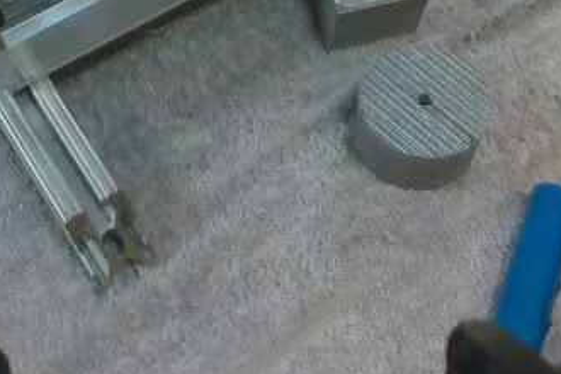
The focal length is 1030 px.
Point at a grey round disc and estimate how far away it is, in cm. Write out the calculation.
Position in the image: (422, 111)
Edges: (387, 183), (448, 52)
Size in the image = √((448 - 387)² + (183 - 52)²) = 145 px
Physical size ≈ 5.5 cm
Depth = focal length × physical size / size in the image = 1030 × 5.5 / 145 = 39.1 cm
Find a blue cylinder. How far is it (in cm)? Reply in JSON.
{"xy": [532, 284], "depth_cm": 36.6}
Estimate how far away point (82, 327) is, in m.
0.375
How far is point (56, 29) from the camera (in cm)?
38.2
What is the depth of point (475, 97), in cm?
38.6
